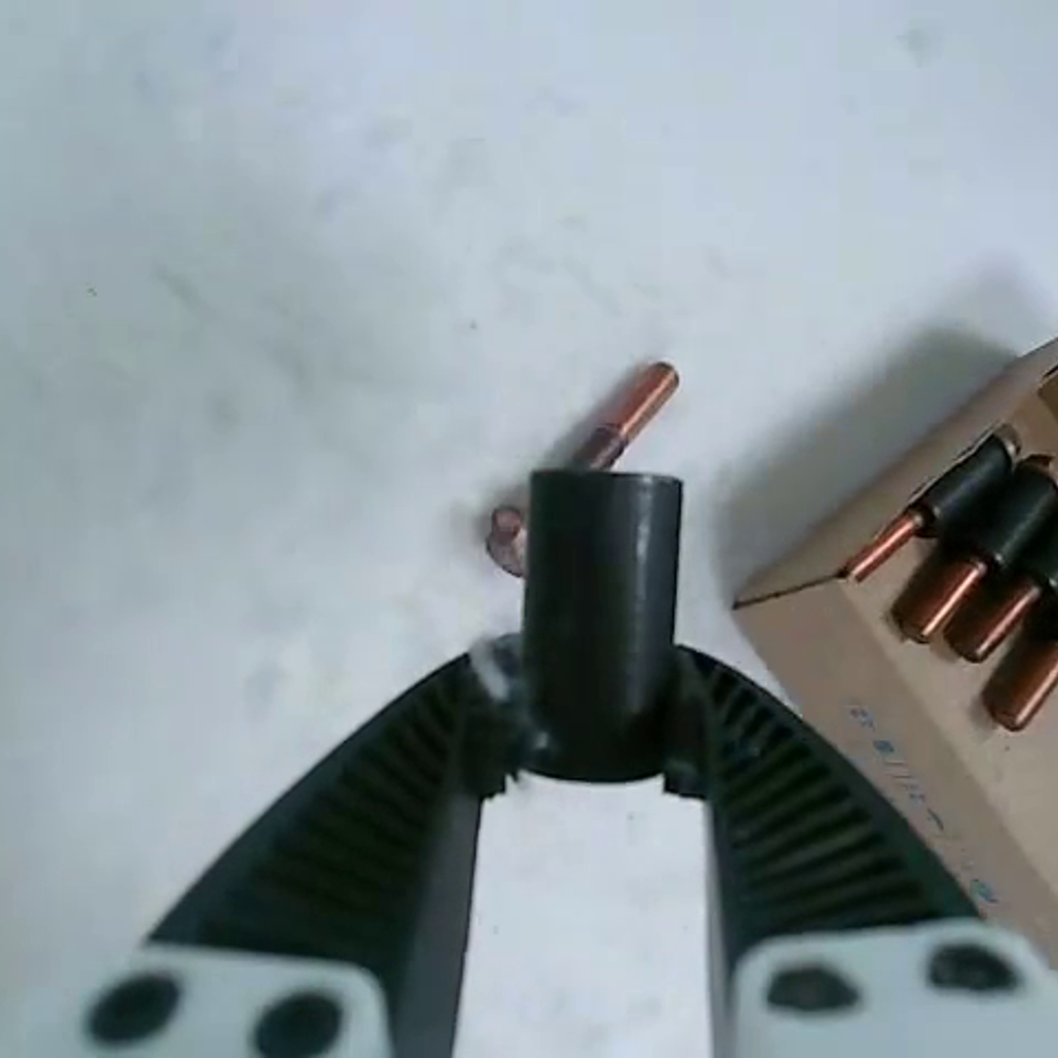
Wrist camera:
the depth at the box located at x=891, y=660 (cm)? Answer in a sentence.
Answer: In camera coordinates, the box located at x=891, y=660 has a depth of 21.7 cm.
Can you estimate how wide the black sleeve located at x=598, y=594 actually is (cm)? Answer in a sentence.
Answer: A gripper closing on the black sleeve located at x=598, y=594 needs an opening of about 1.9 cm.
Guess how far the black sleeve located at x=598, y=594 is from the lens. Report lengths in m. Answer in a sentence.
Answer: Looking through the camera, the black sleeve located at x=598, y=594 is about 0.121 m away.
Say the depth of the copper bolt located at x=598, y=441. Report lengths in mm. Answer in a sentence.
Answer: In camera coordinates, the copper bolt located at x=598, y=441 has a depth of 254 mm.
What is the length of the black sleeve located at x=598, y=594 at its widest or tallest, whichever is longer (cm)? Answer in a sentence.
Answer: Based on the photo, the length of the black sleeve located at x=598, y=594 is estimated at 3.8 cm.
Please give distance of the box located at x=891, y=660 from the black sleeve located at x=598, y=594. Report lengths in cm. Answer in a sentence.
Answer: The vector from the box located at x=891, y=660 to the black sleeve located at x=598, y=594 has a length of 11.5 cm.
